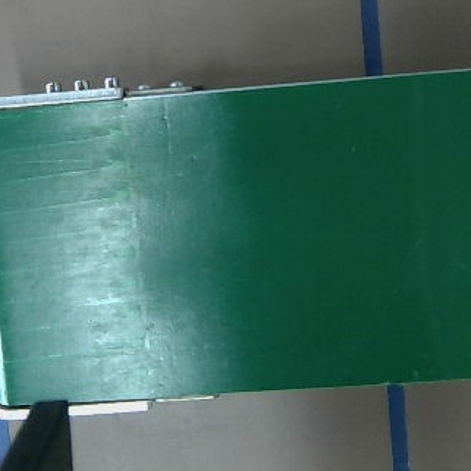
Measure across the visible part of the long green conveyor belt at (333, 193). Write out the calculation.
Actual size ~ 14.8 cm
Edges: (325, 82), (349, 385)
Size in the image = sqrt((349 - 325)**2 + (385 - 82)**2) = 304 px
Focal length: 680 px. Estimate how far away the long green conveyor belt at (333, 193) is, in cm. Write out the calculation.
Distance from the camera = focal length * actual size / size in the image = 680 * 14.8 / 304 = 33.1 cm
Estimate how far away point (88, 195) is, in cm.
32.9
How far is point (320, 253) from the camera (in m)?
0.329
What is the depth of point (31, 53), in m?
0.392
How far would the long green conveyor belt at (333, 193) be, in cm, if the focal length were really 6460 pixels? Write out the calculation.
Distance from the camera = focal length * actual size / size in the image = 6460 * 14.8 / 304 = 314.5 cm
